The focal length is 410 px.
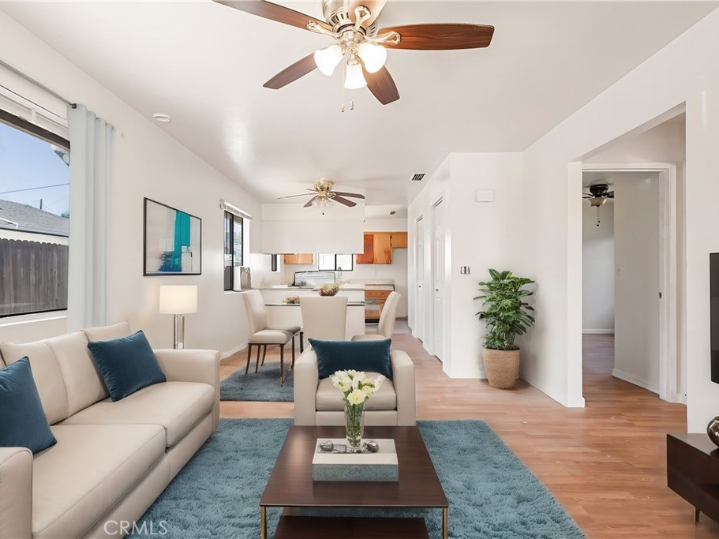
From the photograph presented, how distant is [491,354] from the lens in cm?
449

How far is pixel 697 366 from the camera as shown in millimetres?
2401

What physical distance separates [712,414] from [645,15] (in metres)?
2.19

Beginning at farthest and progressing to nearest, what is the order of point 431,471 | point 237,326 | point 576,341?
point 237,326, point 576,341, point 431,471

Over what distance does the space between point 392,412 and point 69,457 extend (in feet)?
6.09

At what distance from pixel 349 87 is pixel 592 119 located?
2.37m

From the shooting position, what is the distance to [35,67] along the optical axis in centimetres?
249

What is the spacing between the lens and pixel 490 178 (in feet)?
16.1

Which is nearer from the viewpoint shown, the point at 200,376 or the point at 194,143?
the point at 200,376

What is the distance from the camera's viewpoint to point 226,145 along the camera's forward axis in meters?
4.53

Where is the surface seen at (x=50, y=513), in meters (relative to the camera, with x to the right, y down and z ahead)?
(-1.04, 0.82, 1.37)

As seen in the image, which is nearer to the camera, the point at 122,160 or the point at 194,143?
the point at 122,160

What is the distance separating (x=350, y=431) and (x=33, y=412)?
1.39 meters

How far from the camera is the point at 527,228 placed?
4.74m

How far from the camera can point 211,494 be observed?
2.21 meters

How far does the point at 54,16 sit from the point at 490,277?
4.46 meters

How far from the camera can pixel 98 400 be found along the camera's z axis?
2.51m

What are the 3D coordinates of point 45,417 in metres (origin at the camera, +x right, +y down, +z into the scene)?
(-1.41, 0.66, 1.82)

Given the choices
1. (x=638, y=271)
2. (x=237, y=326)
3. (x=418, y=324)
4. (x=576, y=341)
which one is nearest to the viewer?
(x=576, y=341)

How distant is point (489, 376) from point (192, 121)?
3.97 m

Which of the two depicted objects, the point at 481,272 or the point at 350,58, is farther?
the point at 481,272

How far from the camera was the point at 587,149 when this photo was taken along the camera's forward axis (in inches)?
138

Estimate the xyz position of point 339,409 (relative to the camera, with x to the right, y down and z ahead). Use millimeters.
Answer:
(-138, 972, 2864)
